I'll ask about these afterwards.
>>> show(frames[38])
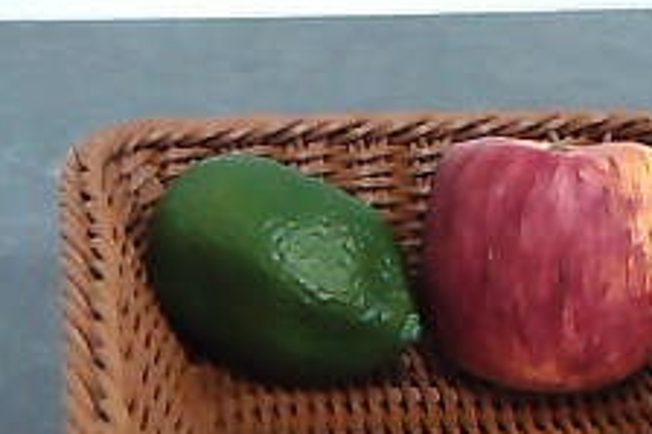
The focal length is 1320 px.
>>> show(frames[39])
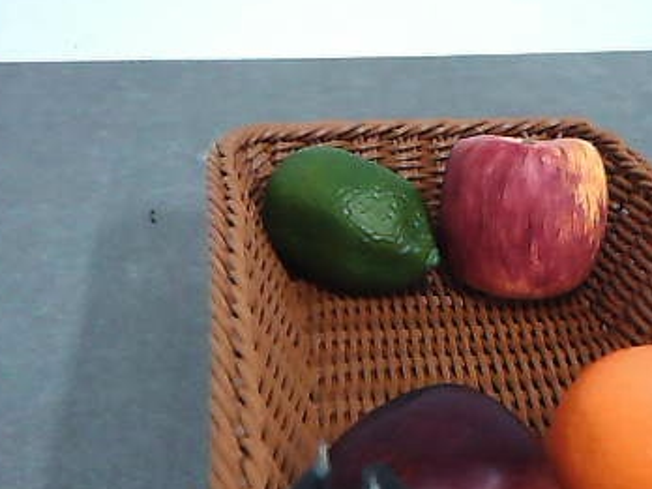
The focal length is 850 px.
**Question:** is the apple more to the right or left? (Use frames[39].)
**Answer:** right

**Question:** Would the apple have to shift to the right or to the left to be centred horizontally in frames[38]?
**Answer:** left

